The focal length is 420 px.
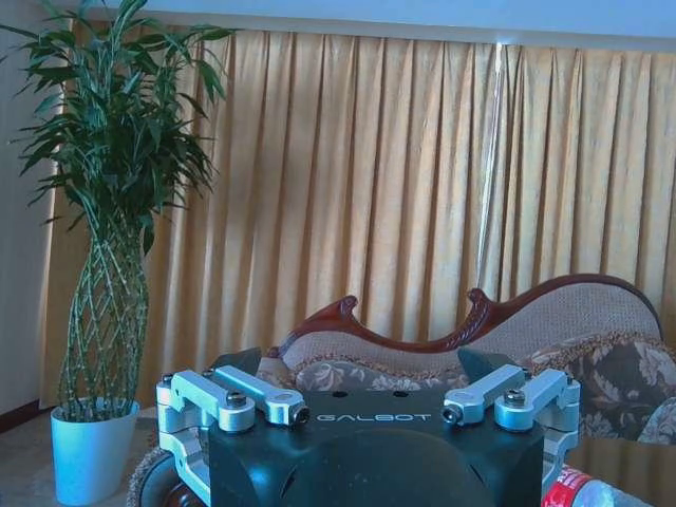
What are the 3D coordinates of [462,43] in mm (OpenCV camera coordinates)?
(702, -1238, 2372)

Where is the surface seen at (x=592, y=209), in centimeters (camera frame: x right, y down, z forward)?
(144.6, -28.4, 236.8)

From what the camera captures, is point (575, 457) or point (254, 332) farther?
point (254, 332)

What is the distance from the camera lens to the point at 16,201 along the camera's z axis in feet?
7.19

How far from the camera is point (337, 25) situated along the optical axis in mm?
2296

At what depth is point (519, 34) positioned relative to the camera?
2241 mm

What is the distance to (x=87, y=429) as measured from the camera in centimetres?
163.2

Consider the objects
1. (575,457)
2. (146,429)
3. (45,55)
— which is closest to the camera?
(575,457)

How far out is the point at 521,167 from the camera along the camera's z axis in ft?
7.80

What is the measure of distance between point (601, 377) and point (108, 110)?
2.14 meters

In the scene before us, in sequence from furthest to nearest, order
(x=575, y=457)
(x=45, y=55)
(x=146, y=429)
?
(x=146, y=429) → (x=45, y=55) → (x=575, y=457)

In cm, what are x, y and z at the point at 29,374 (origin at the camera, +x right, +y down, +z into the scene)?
(-178.9, 66.4, 237.3)

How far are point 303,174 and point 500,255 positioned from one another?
121.8cm

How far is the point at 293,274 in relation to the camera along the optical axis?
2432mm

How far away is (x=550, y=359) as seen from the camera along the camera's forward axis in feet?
5.16

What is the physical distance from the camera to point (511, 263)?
93.64 inches

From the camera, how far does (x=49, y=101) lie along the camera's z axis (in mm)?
1506

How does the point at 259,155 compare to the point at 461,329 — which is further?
the point at 259,155

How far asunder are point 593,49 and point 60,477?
3.39 metres

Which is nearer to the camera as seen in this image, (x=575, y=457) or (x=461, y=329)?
(x=575, y=457)

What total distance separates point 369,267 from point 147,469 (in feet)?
5.33

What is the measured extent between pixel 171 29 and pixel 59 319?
1807mm

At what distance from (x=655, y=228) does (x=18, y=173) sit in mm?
3508
